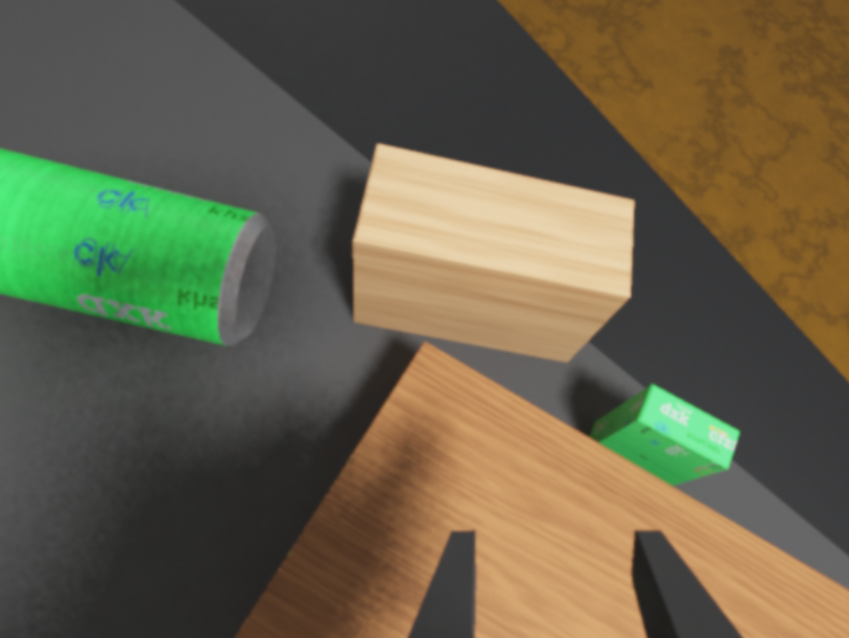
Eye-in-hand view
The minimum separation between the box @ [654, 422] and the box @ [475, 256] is 1 in.
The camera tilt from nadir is 23°.
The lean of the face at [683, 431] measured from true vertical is 89°.
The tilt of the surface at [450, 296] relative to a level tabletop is 90°.
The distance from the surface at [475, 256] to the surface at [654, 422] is 3 in.
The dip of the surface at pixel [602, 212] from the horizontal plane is 0°.
